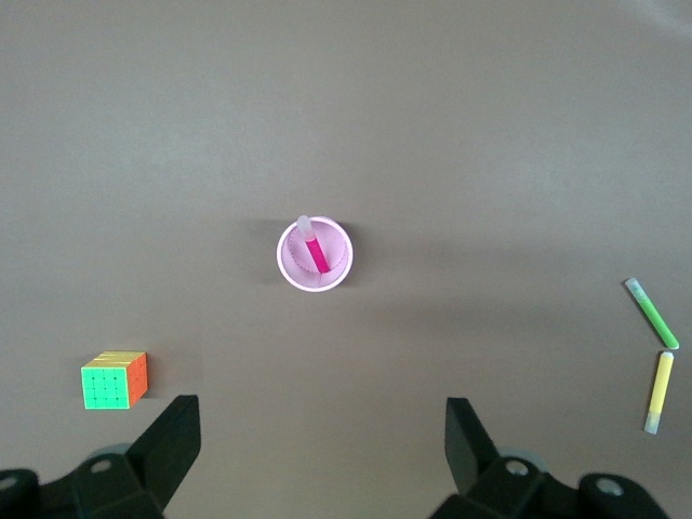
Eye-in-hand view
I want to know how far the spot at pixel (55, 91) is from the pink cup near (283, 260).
The distance is about 38.1 cm.

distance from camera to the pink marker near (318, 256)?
The camera is 55.1 cm from the pink marker near (318, 256).

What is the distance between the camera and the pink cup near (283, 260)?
Looks like 52.1 cm.

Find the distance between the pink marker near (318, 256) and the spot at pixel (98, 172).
About 32.3 cm.

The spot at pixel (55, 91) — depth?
About 54.9 cm.

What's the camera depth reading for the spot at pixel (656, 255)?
That's 61.6 cm.

